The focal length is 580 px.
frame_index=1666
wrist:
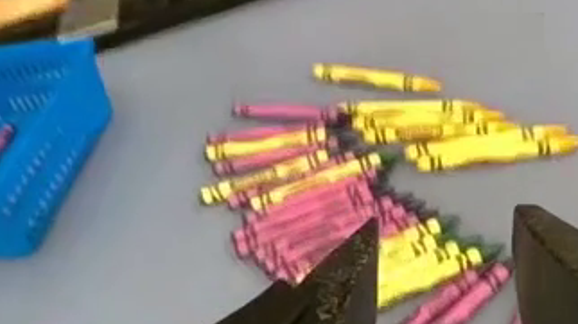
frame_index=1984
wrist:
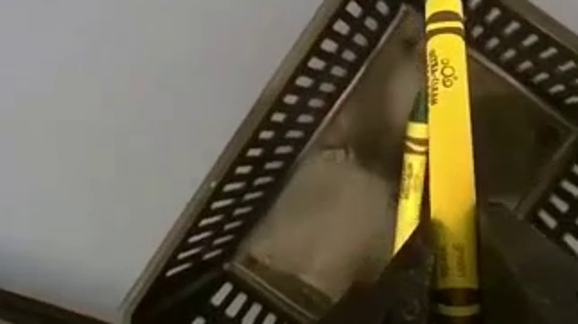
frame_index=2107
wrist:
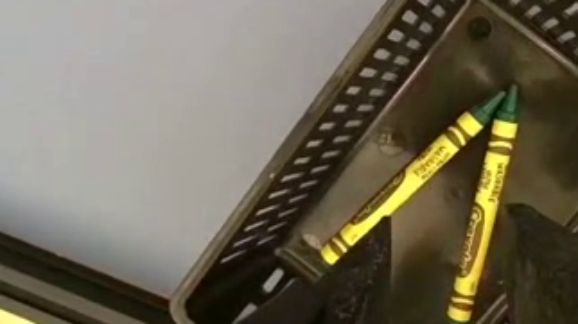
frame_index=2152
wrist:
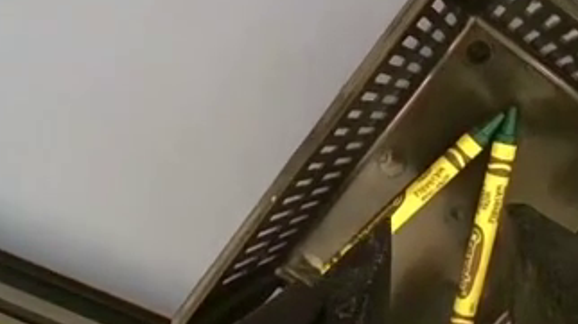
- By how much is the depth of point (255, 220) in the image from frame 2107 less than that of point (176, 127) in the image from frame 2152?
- 5.6 cm
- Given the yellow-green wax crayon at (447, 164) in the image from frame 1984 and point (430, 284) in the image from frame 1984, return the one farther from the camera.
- the yellow-green wax crayon at (447, 164) in the image from frame 1984
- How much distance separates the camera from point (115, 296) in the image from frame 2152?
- about 27.2 cm
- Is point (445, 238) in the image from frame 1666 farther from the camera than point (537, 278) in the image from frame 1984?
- yes
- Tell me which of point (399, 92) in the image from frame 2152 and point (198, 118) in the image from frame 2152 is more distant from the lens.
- point (198, 118) in the image from frame 2152
